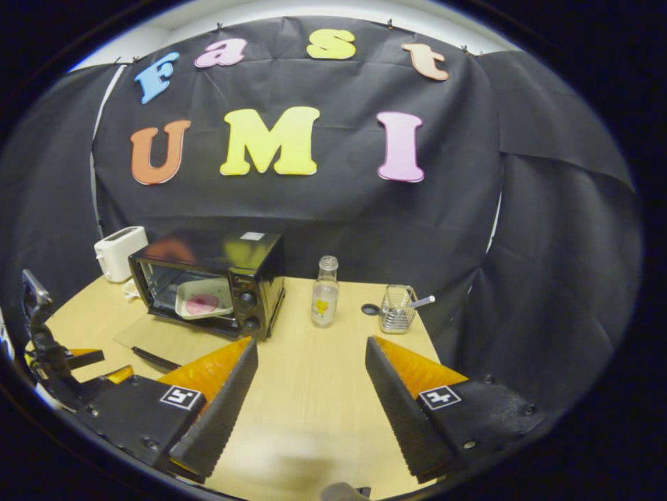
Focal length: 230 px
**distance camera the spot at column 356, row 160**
Along the camera's viewing axis, the spot at column 356, row 160 is 69.5 cm out.

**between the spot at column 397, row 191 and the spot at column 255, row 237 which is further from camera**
Between the spot at column 397, row 191 and the spot at column 255, row 237, the greater distance from the camera belongs to the spot at column 397, row 191.

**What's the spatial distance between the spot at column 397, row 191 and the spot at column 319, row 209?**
The spot at column 397, row 191 and the spot at column 319, row 209 sit about 28.1 cm from each other.

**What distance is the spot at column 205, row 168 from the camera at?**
The range from the camera to the spot at column 205, row 168 is 65.9 cm.

